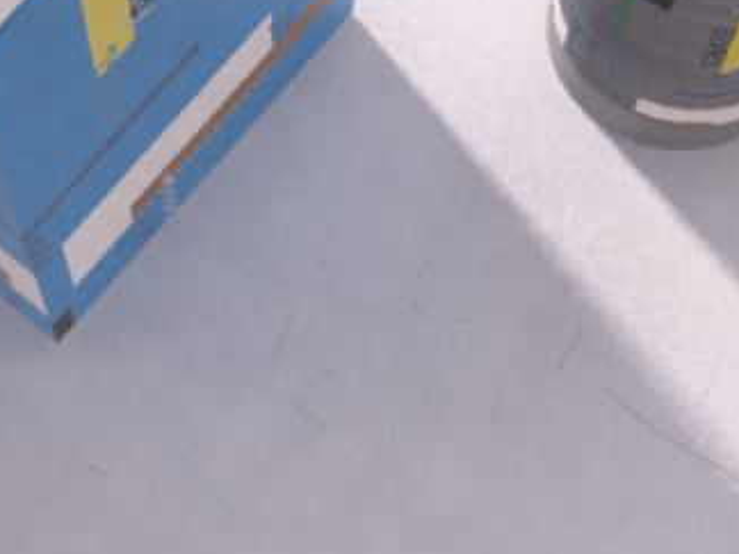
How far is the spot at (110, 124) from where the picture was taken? 46.1 centimetres
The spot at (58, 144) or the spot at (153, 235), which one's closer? The spot at (58, 144)
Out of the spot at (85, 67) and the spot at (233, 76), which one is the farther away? The spot at (233, 76)
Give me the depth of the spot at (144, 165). 49.7 centimetres
